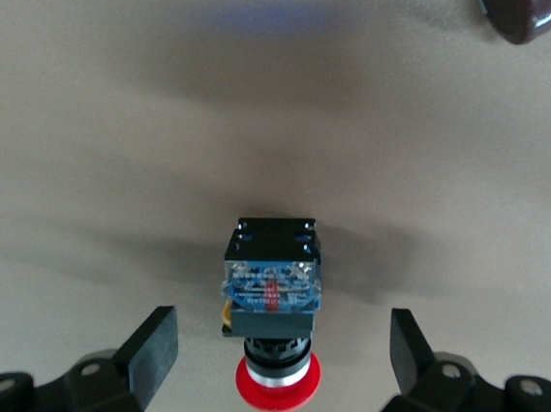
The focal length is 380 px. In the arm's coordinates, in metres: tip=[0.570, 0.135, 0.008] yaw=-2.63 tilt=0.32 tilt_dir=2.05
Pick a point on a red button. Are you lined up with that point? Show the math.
Red button: pixel (273, 326)
Going straight down, the gripper lands at: (287, 317)
Gap right in the picture ~ -0.004 m
Gap up in the picture ~ 0.011 m (as if seen from straight overhead; perspective puts the point's pixel below the landing spot)
Picture right, in the arm's axes = (cos(yaw), sin(yaw)) = (cos(-2.63), sin(-2.63)) = (-0.872, -0.490)
Picture up, in the arm's axes = (-sin(yaw), cos(yaw)) = (0.490, -0.872)
Move = gap right * picture right + gap up * picture up = -0.004 * (-0.872, -0.490) + 0.011 * (0.490, -0.872) = (0.009, -0.008) m
New position = tip + move = (0.570, 0.135) + (0.009, -0.008) = (0.579, 0.127) m
Length of the move = sqrt(0.009**2 + (-0.008)**2) = 0.012 m
Lined up (within 0.02 m)? 0.012 < 0.02, so yes
